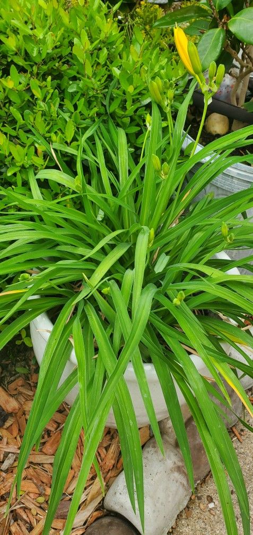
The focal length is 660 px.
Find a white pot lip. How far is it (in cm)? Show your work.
Location: (149, 368)
Opposite edges: (45, 341), (239, 273)
Size in pixels = √((239 − 45)² + (341 − 273)²) = 206 px
Physical size ≈ 39.4 cm
Depth = focal length × physical size / size in pixels = 660 × 39.4 / 206 = 126.2 cm
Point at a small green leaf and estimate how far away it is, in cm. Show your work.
Location: (210, 46)
Opposite edges: (202, 68), (219, 27)
Size in pixels = √((219 − 202)² + (68 − 27)²) = 44 px
Physical size ≈ 9.4 cm
Depth = focal length × physical size / size in pixels = 660 × 9.4 / 44 = 141.0 cm
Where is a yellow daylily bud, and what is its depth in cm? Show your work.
Location: (183, 48)
Opposite edges: (176, 26), (193, 75)
Size in pixels = √((193 − 176)² + (75 − 26)²) = 52 px
Physical size ≈ 8.6 cm
Depth = focal length × physical size / size in pixels = 660 × 8.6 / 52 = 109.2 cm
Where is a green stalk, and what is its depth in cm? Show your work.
Location: (202, 122)
Opposite edges: (191, 157), (208, 93)
Size in pixels = √((208 − 191)² + (157 − 93)²) = 66 px
Physical size ≈ 11.1 cm
Depth = focal length × physical size / size in pixels = 660 × 11.1 / 66 = 111.0 cm
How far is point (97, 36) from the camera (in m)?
1.443
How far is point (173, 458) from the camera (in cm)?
150.8
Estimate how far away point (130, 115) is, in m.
1.502
